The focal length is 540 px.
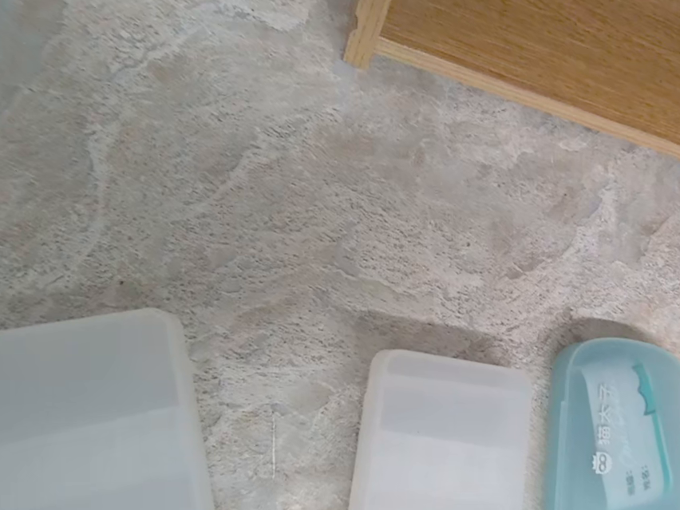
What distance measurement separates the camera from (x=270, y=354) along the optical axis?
225 mm

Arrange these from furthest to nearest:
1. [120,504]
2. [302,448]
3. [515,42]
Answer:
[515,42] → [302,448] → [120,504]

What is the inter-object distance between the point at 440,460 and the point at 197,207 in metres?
0.133

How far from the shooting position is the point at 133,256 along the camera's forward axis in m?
0.226

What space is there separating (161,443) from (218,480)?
0.034m

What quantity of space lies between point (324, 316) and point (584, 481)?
0.134 meters

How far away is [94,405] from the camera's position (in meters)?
0.191

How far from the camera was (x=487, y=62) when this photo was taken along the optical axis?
0.785 ft

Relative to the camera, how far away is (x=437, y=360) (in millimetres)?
208

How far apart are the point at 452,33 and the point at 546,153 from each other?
0.073m

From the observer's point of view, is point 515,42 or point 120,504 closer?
point 120,504

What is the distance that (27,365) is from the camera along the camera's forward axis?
191mm

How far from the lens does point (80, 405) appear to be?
0.191 meters

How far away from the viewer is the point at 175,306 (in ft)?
0.737

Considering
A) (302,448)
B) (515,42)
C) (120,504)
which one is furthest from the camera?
(515,42)

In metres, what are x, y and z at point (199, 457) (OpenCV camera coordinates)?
(-0.045, 0.065, 0.198)

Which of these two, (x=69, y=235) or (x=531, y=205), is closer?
(x=69, y=235)

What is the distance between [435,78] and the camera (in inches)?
10.20

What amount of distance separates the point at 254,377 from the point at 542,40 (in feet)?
0.627

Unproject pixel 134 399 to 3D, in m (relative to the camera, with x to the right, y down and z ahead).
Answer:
(-0.063, 0.044, 0.193)

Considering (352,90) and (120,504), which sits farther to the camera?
(352,90)

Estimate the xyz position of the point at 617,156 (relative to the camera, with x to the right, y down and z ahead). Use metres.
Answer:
(0.149, -0.051, 0.267)

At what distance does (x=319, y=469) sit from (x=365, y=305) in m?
0.065
